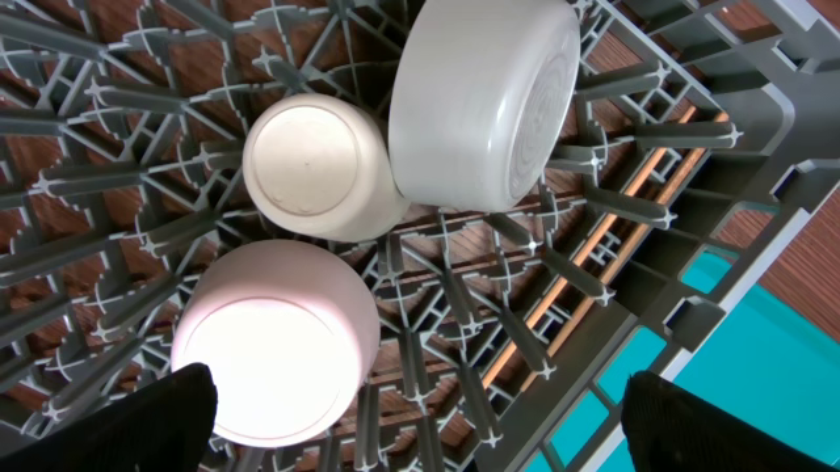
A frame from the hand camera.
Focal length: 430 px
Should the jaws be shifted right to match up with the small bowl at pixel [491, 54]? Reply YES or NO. YES.
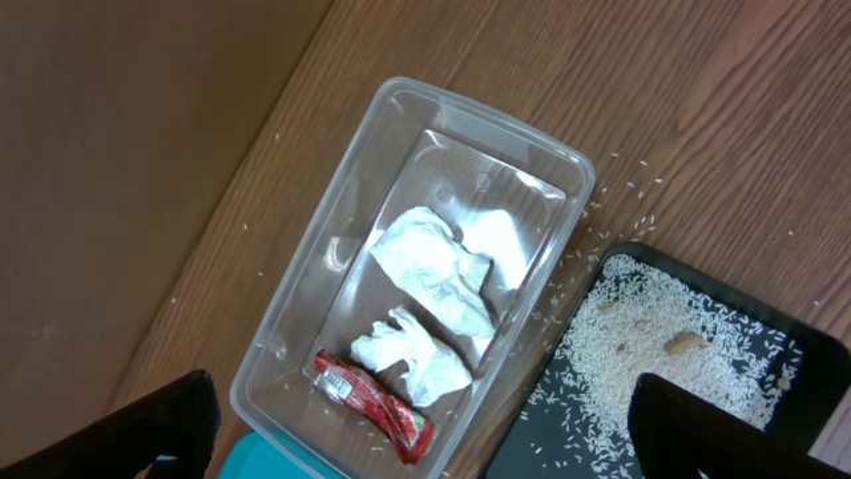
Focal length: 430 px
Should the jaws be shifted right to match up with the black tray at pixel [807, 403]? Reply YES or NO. YES.
